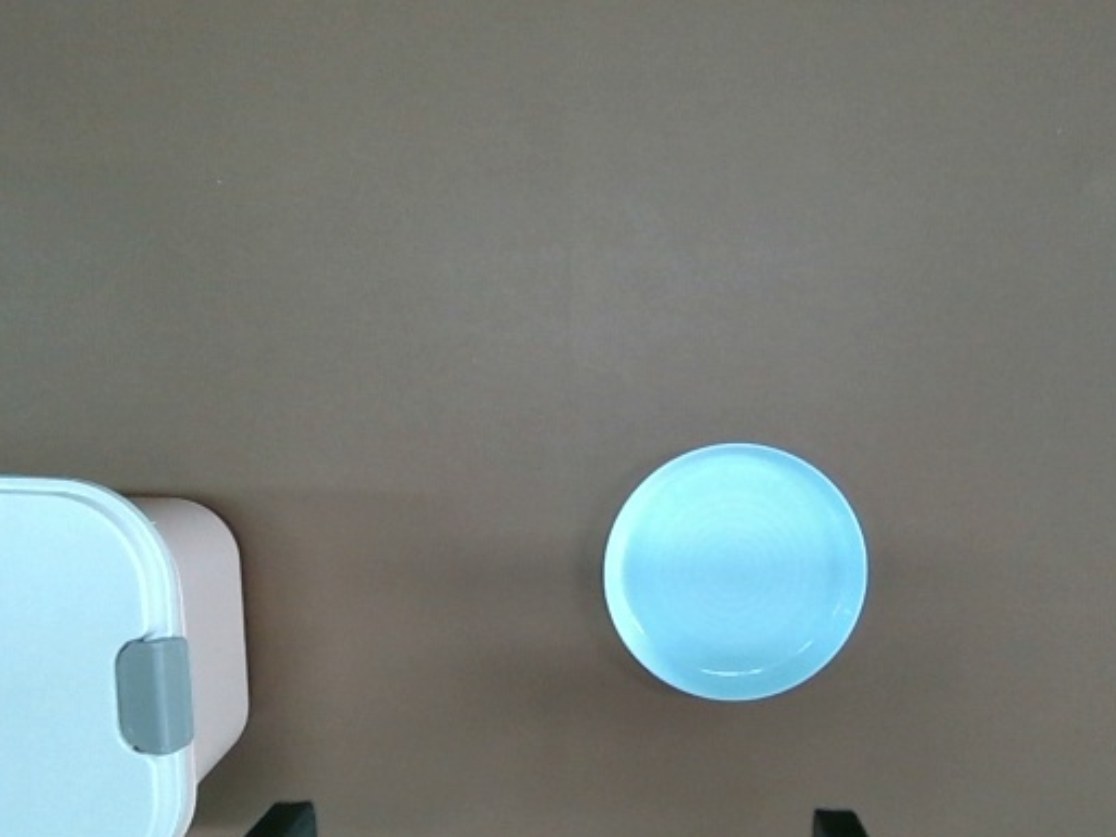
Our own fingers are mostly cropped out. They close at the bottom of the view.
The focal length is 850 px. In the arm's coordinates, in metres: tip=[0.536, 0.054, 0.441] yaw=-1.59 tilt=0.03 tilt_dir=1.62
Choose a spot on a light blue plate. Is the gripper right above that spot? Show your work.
Light blue plate: at (736, 561)
Going straight down, the gripper lands at: (624, 535)
Gap right in the picture ≈ 0.079 m
Gap up in the picture ≈ -0.021 m
Picture right, in the arm's axes = (cos(yaw), sin(yaw)) = (cos(-1.59), sin(-1.59)) = (-0.019, -1.000)
Picture up, in the arm's axes = (-sin(yaw), cos(yaw)) = (1.000, -0.019)
Move = gap right * picture right + gap up * picture up = 0.079 * (-0.019, -1.000) + (-0.021) * (1.000, -0.019) = (-0.023, -0.079) m
New position = tip + move = (0.536, 0.054) + (-0.023, -0.079) = (0.513, -0.025) m
Length of the move = sqrt((-0.023)^2 + (-0.079)^2) = 0.082 m
Lined up (within 0.02 m)? 0.082 >= 0.02, so no
